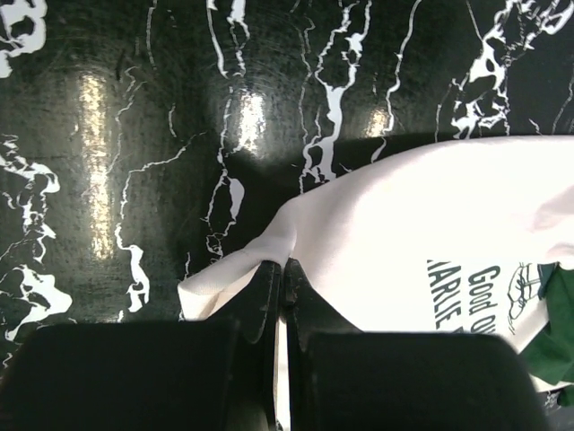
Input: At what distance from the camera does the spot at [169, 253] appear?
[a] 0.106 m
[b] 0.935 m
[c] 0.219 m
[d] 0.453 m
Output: [c]
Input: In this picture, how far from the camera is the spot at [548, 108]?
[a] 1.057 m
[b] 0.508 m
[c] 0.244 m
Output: [c]
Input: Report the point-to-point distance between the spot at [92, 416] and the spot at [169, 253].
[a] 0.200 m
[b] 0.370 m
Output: [a]
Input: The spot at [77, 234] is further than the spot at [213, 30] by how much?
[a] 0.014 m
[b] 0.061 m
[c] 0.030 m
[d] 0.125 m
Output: [c]
